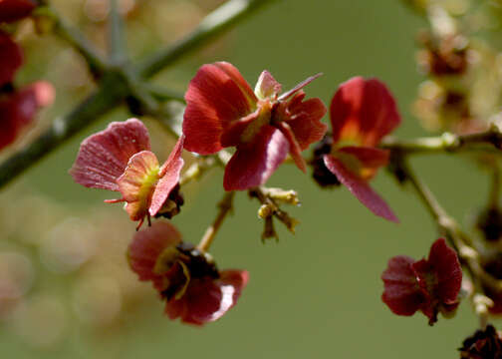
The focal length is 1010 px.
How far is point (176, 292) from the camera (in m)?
0.143
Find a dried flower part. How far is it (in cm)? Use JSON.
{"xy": [361, 139], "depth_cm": 15.9}
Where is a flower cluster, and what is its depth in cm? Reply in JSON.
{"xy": [184, 275], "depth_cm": 14.4}
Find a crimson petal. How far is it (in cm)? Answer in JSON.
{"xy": [109, 154], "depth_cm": 13.7}
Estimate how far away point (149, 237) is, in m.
0.147
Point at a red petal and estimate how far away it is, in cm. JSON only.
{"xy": [214, 106], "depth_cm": 13.8}
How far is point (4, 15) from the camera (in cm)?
15.7
